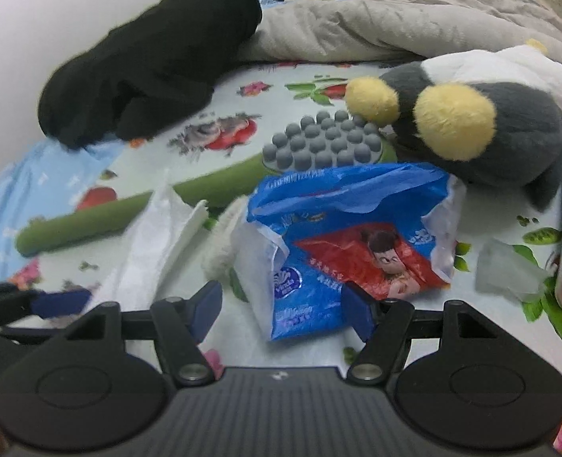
[request] What is the range offset of the spot at pixel column 168, row 78 behind the spot at pixel column 505, row 215?
[reply] Close to 6.6 inches.
[request] How distant is the spot at pixel column 168, row 78 from the spot at pixel column 321, row 243?
[reply] About 14.1 inches, straight-line.
[request] Which is the more faraway one, the spot at pixel column 41, row 94 or the spot at pixel column 321, row 243?
[reply] The farther one is the spot at pixel column 41, row 94.
